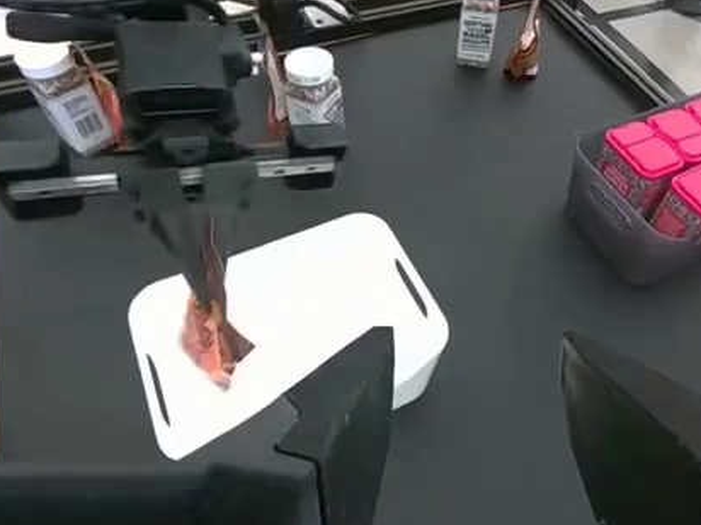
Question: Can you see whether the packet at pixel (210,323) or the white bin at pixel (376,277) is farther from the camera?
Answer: The white bin.

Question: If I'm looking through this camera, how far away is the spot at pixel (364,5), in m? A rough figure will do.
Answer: 0.75 m.

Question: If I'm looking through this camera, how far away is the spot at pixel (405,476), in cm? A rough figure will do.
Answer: 40 cm.

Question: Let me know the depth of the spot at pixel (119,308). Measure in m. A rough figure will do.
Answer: 0.50 m.

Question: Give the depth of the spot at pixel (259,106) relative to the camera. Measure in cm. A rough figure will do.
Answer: 65 cm.

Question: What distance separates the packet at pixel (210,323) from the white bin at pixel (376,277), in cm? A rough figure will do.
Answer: 15 cm.

